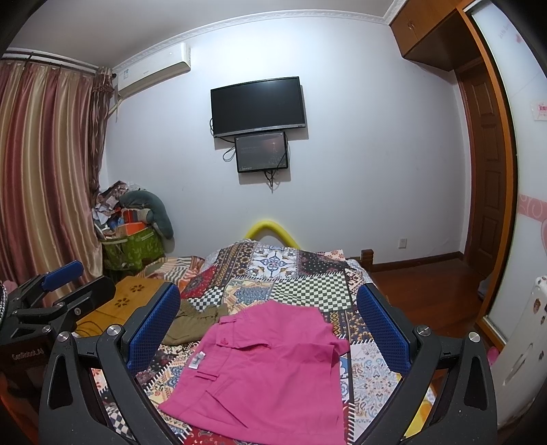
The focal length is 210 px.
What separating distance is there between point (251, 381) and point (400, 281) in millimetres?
1718

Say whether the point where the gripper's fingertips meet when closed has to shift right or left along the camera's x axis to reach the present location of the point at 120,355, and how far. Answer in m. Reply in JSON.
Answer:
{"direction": "left", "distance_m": 0.054}

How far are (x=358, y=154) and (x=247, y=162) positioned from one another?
2.905 ft

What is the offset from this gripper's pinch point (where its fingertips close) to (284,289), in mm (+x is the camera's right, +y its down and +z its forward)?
(62, 186, 608)

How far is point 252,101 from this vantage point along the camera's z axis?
1.430 meters

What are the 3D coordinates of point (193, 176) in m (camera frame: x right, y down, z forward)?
(-0.637, -0.432, 1.712)

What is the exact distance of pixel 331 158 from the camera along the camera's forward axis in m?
1.549

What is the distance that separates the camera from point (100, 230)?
4.823ft

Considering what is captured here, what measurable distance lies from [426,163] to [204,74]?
6.971 feet

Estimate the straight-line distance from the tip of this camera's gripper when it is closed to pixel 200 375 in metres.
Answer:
0.341

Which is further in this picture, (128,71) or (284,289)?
(128,71)

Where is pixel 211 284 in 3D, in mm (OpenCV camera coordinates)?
(-220, 229, 799)

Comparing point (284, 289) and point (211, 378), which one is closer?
point (211, 378)

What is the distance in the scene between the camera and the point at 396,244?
1.675m

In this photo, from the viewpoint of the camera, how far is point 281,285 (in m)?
0.762

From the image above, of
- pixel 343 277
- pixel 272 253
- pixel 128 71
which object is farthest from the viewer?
pixel 128 71

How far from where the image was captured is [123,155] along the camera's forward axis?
1.730m

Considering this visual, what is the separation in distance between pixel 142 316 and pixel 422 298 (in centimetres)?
181.3

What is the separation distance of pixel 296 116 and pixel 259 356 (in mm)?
1537

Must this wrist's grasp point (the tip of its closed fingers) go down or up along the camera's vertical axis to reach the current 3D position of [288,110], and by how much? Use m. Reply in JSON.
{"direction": "up", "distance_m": 0.920}

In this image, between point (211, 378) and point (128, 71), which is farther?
point (128, 71)

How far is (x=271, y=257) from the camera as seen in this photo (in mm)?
938

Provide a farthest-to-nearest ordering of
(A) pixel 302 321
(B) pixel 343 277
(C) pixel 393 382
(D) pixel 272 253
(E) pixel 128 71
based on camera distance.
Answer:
(E) pixel 128 71 > (D) pixel 272 253 > (B) pixel 343 277 > (A) pixel 302 321 > (C) pixel 393 382

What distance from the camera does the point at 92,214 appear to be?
147.3 cm

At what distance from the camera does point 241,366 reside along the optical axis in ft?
1.190

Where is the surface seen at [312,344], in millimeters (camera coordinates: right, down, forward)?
(97, 254, 399)

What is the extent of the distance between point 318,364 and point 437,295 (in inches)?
60.85
